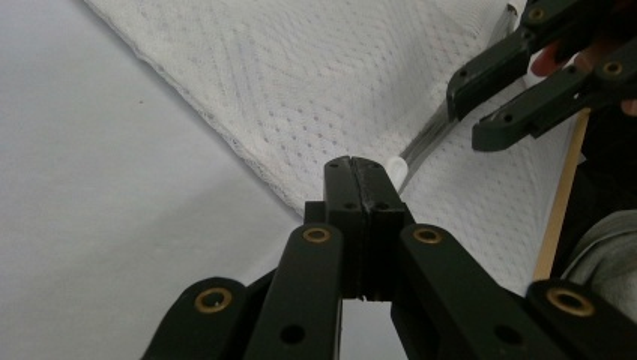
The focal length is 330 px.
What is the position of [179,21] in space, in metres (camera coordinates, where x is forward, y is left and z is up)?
(0.137, 0.059, 0.067)

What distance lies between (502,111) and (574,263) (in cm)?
23.7

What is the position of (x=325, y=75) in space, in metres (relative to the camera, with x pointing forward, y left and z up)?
(0.159, -0.003, 0.051)

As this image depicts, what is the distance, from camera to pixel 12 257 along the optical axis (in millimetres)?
94

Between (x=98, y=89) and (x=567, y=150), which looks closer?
(x=98, y=89)

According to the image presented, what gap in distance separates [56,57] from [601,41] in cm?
23.9

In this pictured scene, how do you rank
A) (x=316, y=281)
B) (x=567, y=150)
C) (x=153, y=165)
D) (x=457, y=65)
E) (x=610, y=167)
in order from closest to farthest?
(x=316, y=281)
(x=153, y=165)
(x=457, y=65)
(x=567, y=150)
(x=610, y=167)

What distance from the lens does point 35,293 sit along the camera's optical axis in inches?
3.67

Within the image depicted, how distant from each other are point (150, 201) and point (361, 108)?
0.334 ft

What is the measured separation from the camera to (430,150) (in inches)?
6.69

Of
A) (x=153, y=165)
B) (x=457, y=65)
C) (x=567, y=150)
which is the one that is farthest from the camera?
(x=567, y=150)

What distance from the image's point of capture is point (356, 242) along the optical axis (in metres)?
0.075

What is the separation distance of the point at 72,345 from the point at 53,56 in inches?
3.86

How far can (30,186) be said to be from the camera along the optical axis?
0.331 ft

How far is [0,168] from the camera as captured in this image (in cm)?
10.0

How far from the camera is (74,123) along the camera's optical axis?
11.1 cm

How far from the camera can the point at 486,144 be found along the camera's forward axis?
0.132 meters

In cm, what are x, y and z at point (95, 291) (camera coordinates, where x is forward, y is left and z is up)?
(9.8, 6.8, -3.4)

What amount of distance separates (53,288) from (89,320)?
0.014 meters

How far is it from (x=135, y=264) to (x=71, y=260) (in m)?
0.018

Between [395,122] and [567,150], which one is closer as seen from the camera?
[395,122]

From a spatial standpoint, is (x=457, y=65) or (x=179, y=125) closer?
(x=179, y=125)

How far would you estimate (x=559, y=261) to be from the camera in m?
0.285
